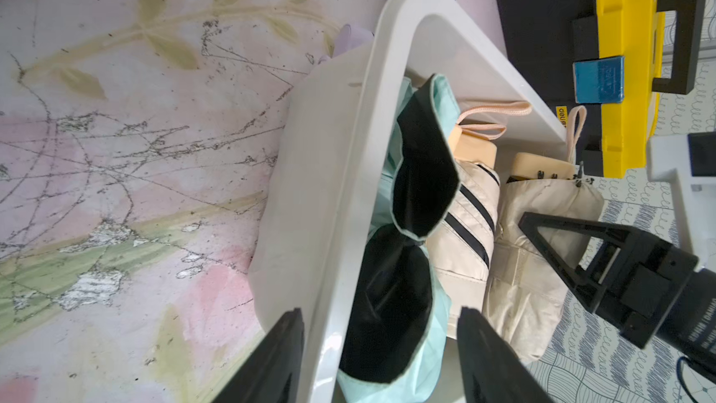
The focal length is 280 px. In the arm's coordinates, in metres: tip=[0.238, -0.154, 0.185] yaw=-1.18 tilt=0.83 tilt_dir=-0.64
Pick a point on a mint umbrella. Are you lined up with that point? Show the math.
Mint umbrella: at (397, 314)
Where the gripper would land if it went straight down: (346, 303)
Error right in the picture: about 0.033 m
Error up in the picture: about -0.020 m
Picture right, in the arm's axes = (cos(yaw), sin(yaw)) = (cos(-1.18), sin(-1.18)) = (0.381, -0.925)
Picture up, in the arm's axes = (-sin(yaw), cos(yaw)) = (0.925, 0.381)
Move = error right * picture right + error up * picture up = 0.033 * (0.381, -0.925) + (-0.020) * (0.925, 0.381) = (-0.006, -0.038) m
Goal = tip + move = (0.238, -0.154) + (-0.006, -0.038) = (0.232, -0.192) m
Length of the move = sqrt((-0.006)^2 + (-0.038)^2) = 0.038 m
Lined up (within 0.02 m)? 0.038 >= 0.02, so no
